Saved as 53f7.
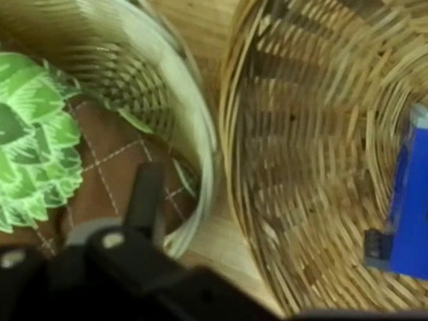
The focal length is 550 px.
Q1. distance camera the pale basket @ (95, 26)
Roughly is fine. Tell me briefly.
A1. 25 centimeters, roughly.

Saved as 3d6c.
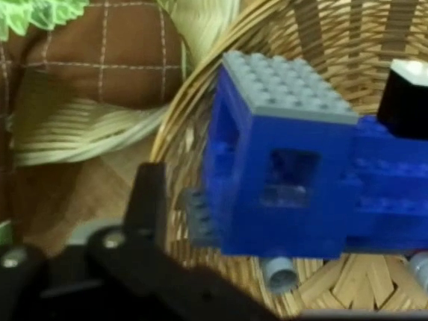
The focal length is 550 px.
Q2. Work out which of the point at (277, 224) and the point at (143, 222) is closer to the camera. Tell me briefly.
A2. It looks like the point at (143, 222) is nearer.

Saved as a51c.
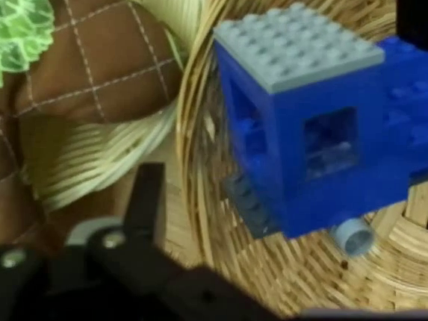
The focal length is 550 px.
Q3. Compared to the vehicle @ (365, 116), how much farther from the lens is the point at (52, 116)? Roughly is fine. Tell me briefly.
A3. Approximately 4 centimeters.

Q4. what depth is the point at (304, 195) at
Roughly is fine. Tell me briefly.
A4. I'd estimate 16 centimeters.

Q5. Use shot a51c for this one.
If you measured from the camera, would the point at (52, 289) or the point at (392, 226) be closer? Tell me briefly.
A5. Going with the point at (52, 289).

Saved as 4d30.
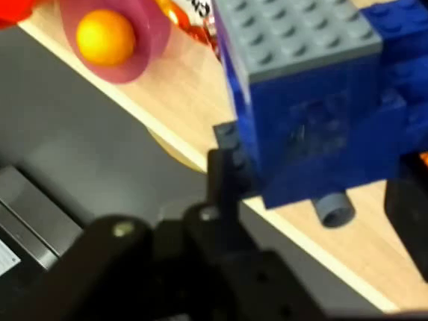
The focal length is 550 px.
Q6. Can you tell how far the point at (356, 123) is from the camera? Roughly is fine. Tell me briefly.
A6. The camera is 14 centimeters from the point at (356, 123).

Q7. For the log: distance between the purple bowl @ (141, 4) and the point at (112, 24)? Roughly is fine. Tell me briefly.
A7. Best guess: 5 centimeters.

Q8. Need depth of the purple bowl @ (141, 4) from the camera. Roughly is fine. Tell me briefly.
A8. It's about 48 centimeters away.

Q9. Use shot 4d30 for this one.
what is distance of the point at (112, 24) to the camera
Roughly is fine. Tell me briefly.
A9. Somewhere near 52 centimeters.

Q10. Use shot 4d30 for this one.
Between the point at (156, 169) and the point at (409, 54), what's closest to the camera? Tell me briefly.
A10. That's the point at (409, 54).

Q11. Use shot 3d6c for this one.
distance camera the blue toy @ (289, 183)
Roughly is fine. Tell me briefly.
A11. That's 18 centimeters.

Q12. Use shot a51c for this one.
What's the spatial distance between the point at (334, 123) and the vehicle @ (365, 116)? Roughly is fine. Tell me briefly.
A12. I'd say 1 centimeter.

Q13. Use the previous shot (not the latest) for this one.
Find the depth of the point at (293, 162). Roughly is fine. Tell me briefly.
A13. Depth: 15 centimeters.

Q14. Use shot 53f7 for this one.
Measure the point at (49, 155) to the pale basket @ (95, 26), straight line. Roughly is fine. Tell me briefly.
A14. Around 7 centimeters.

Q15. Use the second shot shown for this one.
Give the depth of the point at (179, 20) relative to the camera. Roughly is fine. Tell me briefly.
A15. I'd estimate 25 centimeters.

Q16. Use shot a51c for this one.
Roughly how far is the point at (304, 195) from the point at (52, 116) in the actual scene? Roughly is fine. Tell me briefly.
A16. Looks like 9 centimeters.

